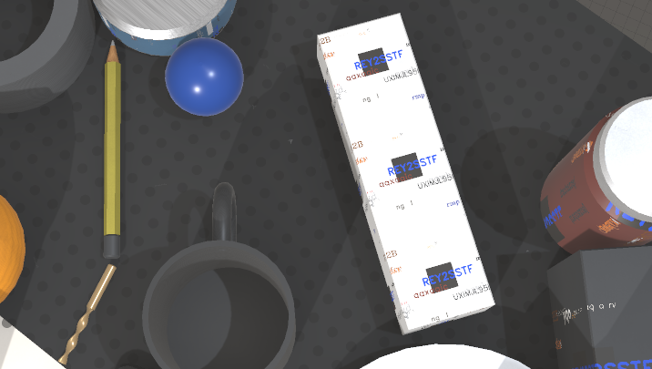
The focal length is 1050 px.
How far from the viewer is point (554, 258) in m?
0.604

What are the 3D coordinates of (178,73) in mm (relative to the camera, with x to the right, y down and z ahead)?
(-81, -61, 582)

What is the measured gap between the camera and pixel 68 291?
1.948 feet

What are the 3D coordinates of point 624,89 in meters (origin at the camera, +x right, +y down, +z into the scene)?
(0.177, -0.056, 0.627)

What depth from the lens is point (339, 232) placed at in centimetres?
60.5

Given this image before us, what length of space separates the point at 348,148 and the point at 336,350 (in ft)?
0.374

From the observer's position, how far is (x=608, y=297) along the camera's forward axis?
1.719ft

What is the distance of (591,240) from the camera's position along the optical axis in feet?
1.822

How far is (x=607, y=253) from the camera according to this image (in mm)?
529

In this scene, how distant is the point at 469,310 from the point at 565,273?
0.179 feet

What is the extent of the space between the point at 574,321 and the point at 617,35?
0.187 m

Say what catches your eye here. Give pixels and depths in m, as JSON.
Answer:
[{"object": "mug", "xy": [220, 312], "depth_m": 0.589}, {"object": "ball", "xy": [204, 76], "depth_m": 0.578}, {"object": "box", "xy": [402, 174], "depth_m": 0.576}]

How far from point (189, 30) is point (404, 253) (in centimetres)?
17.5

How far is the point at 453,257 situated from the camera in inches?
22.31

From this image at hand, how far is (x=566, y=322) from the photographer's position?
565mm
